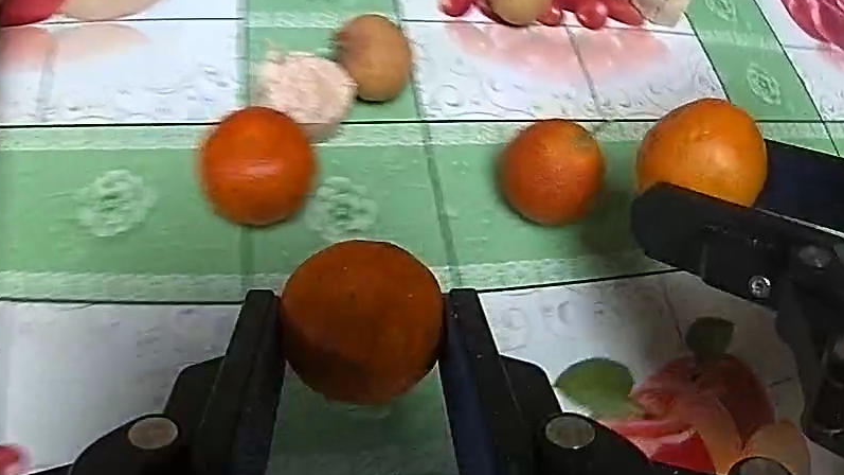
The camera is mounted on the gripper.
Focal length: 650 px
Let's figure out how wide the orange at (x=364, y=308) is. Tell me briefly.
That'd be about 2.8 centimetres.
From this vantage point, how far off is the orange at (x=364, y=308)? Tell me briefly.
10.6 centimetres, roughly.
